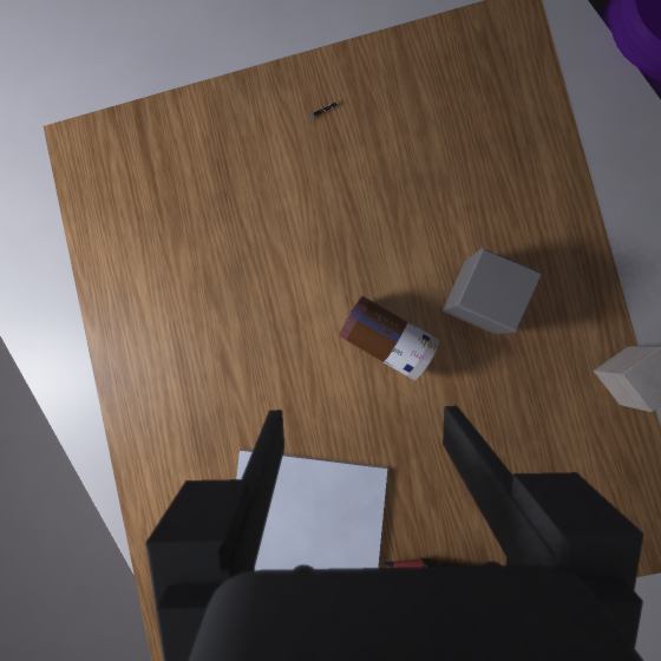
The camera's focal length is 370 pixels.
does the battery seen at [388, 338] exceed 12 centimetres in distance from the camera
Yes
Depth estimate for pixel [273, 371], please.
~28.3 centimetres
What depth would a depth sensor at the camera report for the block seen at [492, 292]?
~23.5 centimetres
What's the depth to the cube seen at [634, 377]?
~23.8 centimetres
